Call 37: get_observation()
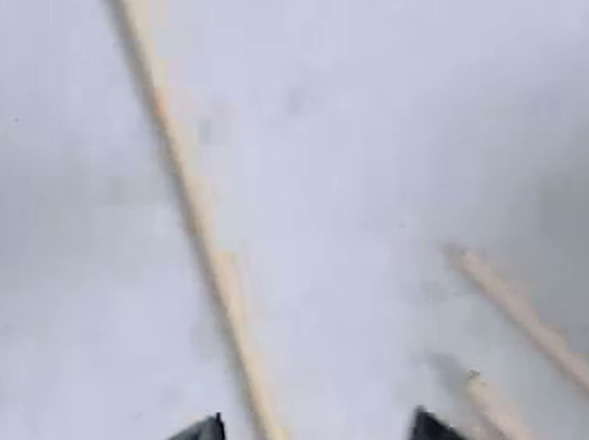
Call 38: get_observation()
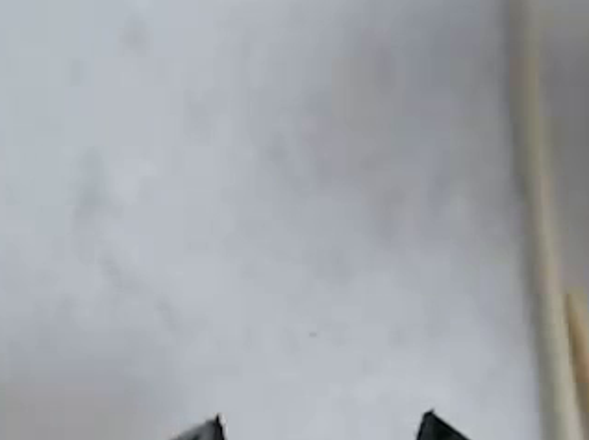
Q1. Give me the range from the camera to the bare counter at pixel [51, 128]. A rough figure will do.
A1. 220 millimeters

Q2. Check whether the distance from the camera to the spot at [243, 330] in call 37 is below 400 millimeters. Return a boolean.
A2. true

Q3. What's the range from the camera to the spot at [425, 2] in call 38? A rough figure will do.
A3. 215 millimeters

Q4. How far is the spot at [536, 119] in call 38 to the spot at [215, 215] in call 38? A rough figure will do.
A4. 82 millimeters

